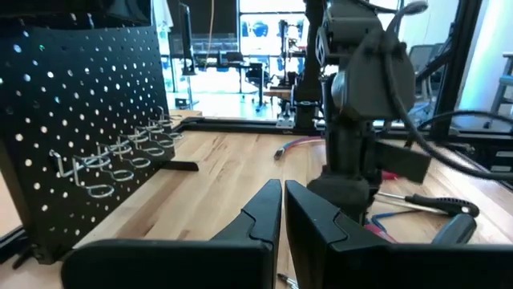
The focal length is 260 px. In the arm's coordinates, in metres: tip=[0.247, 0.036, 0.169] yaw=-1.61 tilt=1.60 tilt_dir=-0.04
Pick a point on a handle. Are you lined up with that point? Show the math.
Handle: at (454, 205)
Where the gripper would land if lowered straight down: below the picture
Offset right in the picture ≈ 0.289 m
Offset up in the picture ≈ 0.255 m
Picture right, in the arm's axes = (cos(yaw), sin(yaw)) = (cos(-1.61), sin(-1.61)) = (-0.039, -0.999)
Picture up, in the arm's axes = (-sin(yaw), cos(yaw)) = (0.999, -0.039)
Move = offset right × picture right + offset up × picture up = 0.289 × (-0.039, -0.999) + 0.255 × (0.999, -0.039) = (0.243, -0.299) m
Target = tip + move = (0.247, 0.036) + (0.243, -0.299) = (0.490, -0.263) m
Distance to move = √(0.243² + (-0.299)²) = 0.385 m
Lined up (within 0.02 m)? 0.385 ≥ 0.02, so no
